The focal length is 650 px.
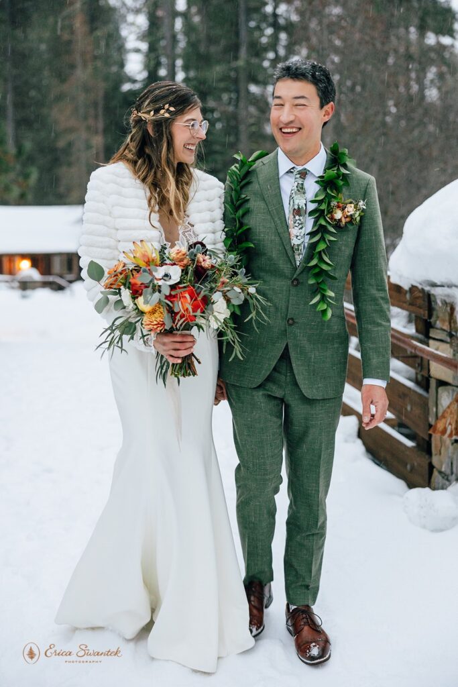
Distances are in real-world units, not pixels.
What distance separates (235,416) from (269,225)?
830mm

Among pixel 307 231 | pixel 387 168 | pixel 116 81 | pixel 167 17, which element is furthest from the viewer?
pixel 116 81

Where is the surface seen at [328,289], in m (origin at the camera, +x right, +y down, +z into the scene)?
(0.40, -0.22, 2.62)

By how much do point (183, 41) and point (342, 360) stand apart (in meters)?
24.7

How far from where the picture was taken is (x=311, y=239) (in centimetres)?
260

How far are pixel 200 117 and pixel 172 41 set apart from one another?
20.5 meters

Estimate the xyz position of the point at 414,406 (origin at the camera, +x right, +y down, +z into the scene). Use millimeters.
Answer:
(1215, 415, 4250)

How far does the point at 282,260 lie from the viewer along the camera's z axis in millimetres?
2654

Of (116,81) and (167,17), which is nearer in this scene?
(167,17)

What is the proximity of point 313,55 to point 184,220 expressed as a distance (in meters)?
10.2

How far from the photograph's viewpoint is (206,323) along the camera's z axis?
245 cm

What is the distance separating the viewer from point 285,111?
8.39ft

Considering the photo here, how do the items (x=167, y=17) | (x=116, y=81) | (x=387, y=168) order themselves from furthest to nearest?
(x=116, y=81), (x=167, y=17), (x=387, y=168)

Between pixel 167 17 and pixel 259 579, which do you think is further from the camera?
pixel 167 17

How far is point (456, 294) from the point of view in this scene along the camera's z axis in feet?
11.8

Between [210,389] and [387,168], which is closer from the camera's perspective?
[210,389]

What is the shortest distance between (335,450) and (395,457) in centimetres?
66

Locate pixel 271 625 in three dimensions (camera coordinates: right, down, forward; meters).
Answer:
(0.20, 1.29, 2.96)

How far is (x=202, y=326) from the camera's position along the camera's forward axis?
7.89 feet

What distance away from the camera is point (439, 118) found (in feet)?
34.1

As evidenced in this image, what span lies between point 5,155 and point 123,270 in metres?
25.9

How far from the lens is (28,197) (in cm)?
3519

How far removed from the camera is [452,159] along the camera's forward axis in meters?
10.2
